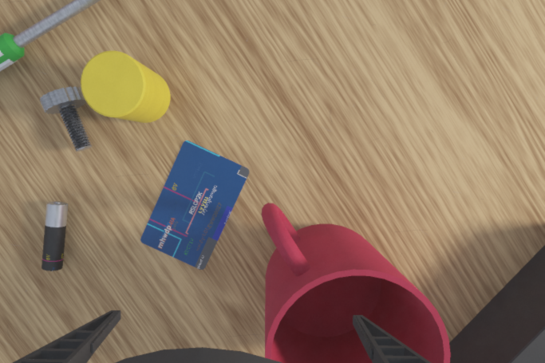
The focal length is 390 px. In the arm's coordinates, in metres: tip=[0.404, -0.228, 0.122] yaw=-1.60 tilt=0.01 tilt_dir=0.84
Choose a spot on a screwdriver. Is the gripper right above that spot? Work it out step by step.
Screwdriver: at (14, 45)
Where the gripper would land: (248, 243)
Offset right in the image ≈ -0.163 m
Offset up in the image ≈ 0.140 m
Image right, in the arm's axes = (cos(yaw), sin(yaw)) = (cos(-1.60), sin(-1.60)) = (-0.029, -1.000)
Image up, in the arm's axes = (-sin(yaw), cos(yaw)) = (1.000, -0.029)
Move = offset right × image right + offset up × image up = -0.163 × (-0.029, -1.000) + 0.140 × (1.000, -0.029) = (0.145, 0.159) m
Goal = tip + move = (0.404, -0.228) + (0.145, 0.159) = (0.549, -0.069) m
Distance to move = √(0.145² + 0.159²) = 0.215 m
Lined up (within 0.02 m)? 0.215 ≥ 0.02, so no
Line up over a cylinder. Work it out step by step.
Cylinder: at (124, 88)
Where the gripper would land: (248, 243)
Offset right in the image ≈ -0.071 m
Offset up in the image ≈ 0.107 m
Image right, in the arm's axes = (cos(yaw), sin(yaw)) = (cos(-1.60), sin(-1.60)) = (-0.029, -1.000)
Image up, in the arm's axes = (-sin(yaw), cos(yaw)) = (1.000, -0.029)
Move = offset right × image right + offset up × image up = -0.071 × (-0.029, -1.000) + 0.107 × (1.000, -0.029) = (0.109, 0.068) m
Goal = tip + move = (0.404, -0.228) + (0.109, 0.068) = (0.513, -0.160) m
Distance to move = √(0.109² + 0.068²) = 0.128 m
Already lined up (within 0.02 m)? 0.128 ≥ 0.02, so no
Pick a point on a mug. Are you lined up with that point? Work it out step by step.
Mug: at (332, 305)
Where the gripper would land: (248, 243)
Offset right in the image ≈ 0.064 m
Offset up in the image ≈ -0.045 m
Image right, in the arm's axes = (cos(yaw), sin(yaw)) = (cos(-1.60), sin(-1.60)) = (-0.029, -1.000)
Image up, in the arm's axes = (-sin(yaw), cos(yaw)) = (1.000, -0.029)
Move = offset right × image right + offset up × image up = 0.064 × (-0.029, -1.000) + (-0.045) × (1.000, -0.029) = (-0.047, -0.063) m
Goal = tip + move = (0.404, -0.228) + (-0.047, -0.063) = (0.357, -0.291) m
Distance to move = √((-0.047)² + (-0.063)²) = 0.079 m
Lined up (within 0.02 m)? 0.079 ≥ 0.02, so no
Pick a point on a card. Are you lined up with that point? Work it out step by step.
Card: at (195, 205)
Where the gripper would land: (248, 243)
Offset right in the image ≈ -0.041 m
Offset up in the image ≈ 0.029 m
Image right, in the arm's axes = (cos(yaw), sin(yaw)) = (cos(-1.60), sin(-1.60)) = (-0.029, -1.000)
Image up, in the arm's axes = (-sin(yaw), cos(yaw)) = (1.000, -0.029)
Move = offset right × image right + offset up × image up = -0.041 × (-0.029, -1.000) + 0.029 × (1.000, -0.029) = (0.030, 0.040) m
Goal = tip + move = (0.404, -0.228) + (0.030, 0.040) = (0.434, -0.188) m
Distance to move = √(0.030² + 0.040²) = 0.050 m
Lined up (within 0.02 m)? 0.050 ≥ 0.02, so no
